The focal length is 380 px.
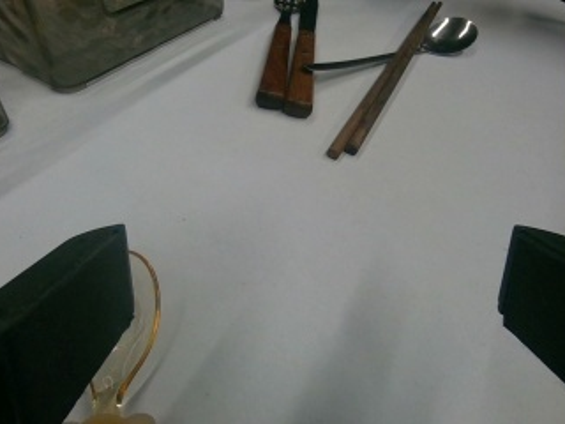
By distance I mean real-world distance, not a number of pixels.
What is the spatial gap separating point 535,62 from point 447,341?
0.300m

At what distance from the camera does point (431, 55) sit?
308mm

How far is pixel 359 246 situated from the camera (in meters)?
0.171

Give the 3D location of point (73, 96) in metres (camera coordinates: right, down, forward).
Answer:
(-0.114, -0.063, 0.207)

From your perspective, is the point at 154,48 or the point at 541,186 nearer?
the point at 541,186

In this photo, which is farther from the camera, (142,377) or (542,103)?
(542,103)

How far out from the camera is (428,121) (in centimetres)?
24.6

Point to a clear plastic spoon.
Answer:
(131, 345)

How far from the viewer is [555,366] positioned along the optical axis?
7.4 cm

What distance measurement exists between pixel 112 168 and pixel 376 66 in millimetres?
202

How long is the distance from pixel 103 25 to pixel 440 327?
0.221m

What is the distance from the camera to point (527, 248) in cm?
7.9

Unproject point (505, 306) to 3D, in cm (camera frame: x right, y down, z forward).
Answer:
(5.0, 2.1, 8.5)

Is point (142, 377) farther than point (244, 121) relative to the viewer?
No

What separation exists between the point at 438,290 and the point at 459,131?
0.126m

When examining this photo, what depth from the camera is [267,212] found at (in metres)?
0.175

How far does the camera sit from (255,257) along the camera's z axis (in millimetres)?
159

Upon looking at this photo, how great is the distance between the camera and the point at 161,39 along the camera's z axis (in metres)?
0.247
